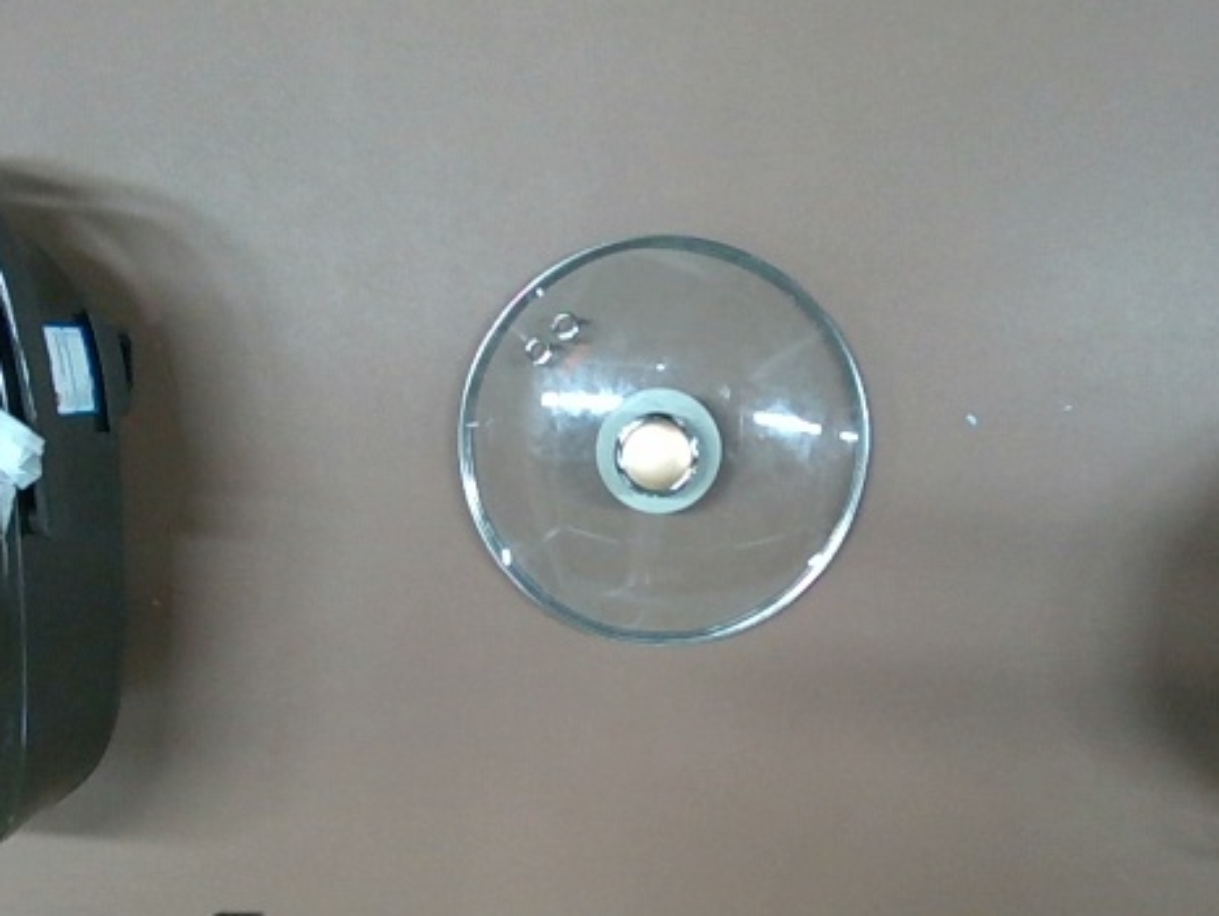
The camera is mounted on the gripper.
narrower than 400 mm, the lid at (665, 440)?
Yep.

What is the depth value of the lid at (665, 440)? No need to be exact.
I'd say 55 cm.

